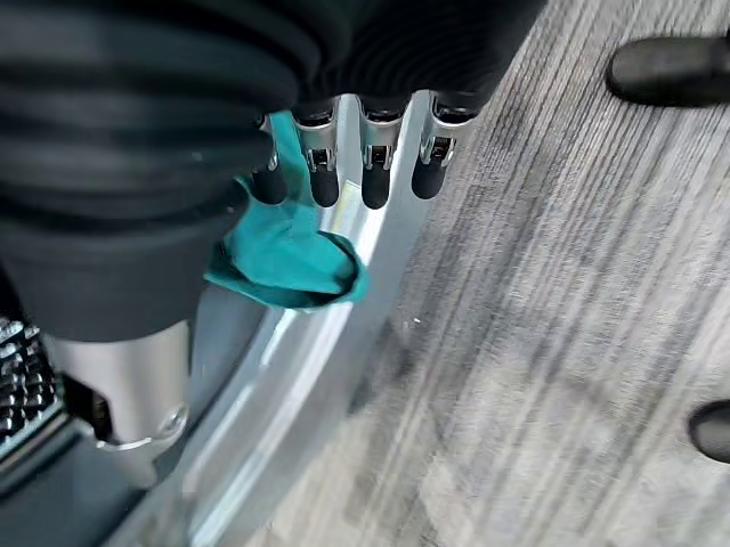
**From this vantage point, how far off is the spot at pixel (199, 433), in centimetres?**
Depth: 18.1 centimetres.

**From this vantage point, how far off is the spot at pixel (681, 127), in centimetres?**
Depth: 34.2 centimetres.

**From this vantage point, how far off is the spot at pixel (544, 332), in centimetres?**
Depth: 40.5 centimetres.

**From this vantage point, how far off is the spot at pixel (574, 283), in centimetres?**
Depth: 38.9 centimetres.

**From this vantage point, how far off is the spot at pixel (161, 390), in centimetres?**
Depth: 6.9 centimetres.

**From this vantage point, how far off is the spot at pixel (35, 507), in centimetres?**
Depth: 13.2 centimetres.

